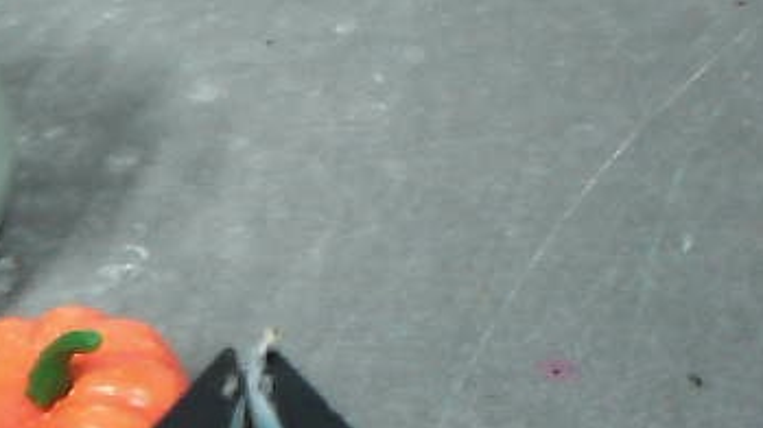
By how much, and which way, is the stem at (x=49, y=381) off to the side of the gripper?
Answer:
Should be 4.8cm left.
How deep is the stem at (x=49, y=381) relative to the fingertips, in the gripper's pointing direction?
Answer:
Roughly 9.1cm ahead of the tips.
